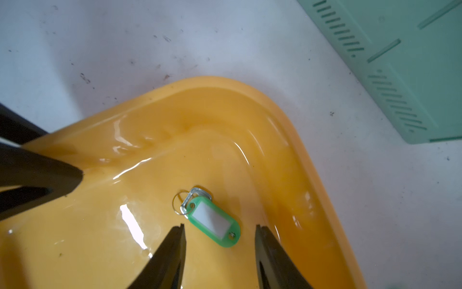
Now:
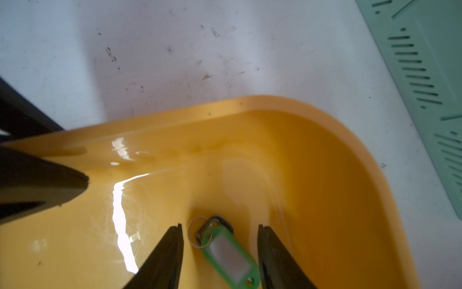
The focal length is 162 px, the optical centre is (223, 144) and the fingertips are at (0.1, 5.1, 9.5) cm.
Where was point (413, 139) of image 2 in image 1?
[354, 85]
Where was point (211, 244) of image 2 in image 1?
[195, 211]
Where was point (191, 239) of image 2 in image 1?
[178, 211]
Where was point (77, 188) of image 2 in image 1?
[74, 178]
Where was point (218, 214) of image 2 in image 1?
[199, 188]
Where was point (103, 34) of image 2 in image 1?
[75, 64]
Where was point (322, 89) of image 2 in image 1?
[266, 62]
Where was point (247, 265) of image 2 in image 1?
[227, 223]
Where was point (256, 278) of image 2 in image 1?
[236, 233]
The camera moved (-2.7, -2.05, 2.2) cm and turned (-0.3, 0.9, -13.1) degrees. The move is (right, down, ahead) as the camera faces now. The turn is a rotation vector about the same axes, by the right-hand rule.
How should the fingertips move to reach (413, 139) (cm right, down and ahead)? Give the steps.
In image 1: (354, 85)
Lens distortion: small
With the camera's turn undone = (354, 85) rotated by (0.3, -0.9, 13.1) degrees = (360, 115)
Disparity in x = 360 - 413 = -53 px
Pixels from centre = 360 - 223 = 137 px
Depth = (focal length * move right - pixels from centre * move ahead) / disparity = (162 * (-2.7) - 137 * 2.2) / (-53) = (-437.4 - 301.4) / (-53) = -738.8 / (-53) = 13.9 cm
Right of the camera ≈ 16.4 cm
Down from the camera ≈ -0.3 cm
Offset = (right, down, depth) - fingertips = (16.4, -0.3, 13.9) - (0.1, 5.1, 9.5) = (16.3, -5.4, 4.4) cm
If I closed now, would that point be between the fingertips? no
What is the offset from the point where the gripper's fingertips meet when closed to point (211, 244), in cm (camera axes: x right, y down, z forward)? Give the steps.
In image 1: (195, 211)
Lens distortion: small
With the camera's turn undone = (195, 211) rotated by (0.3, -0.9, 13.1) degrees = (178, 202)
Disparity in y = 202 - 244 = -42 px
Pixels from centre = 202 - 144 = 58 px
Depth = (focal length * move down - pixels from centre * move ahead) / disparity = (162 * (-2.05) - 58 * 2.2) / (-42) = (-332.1 - 127.6) / (-42) = -459.7 / (-42) = 10.9 cm
Right of the camera ≈ -0.8 cm
Down from the camera ≈ 6.2 cm
Offset = (right, down, depth) - fingertips = (-0.8, 6.2, 10.9) - (0.1, 5.1, 9.5) = (-0.9, 1.1, 1.4) cm
If I closed now, would that point be between the fingertips? maybe
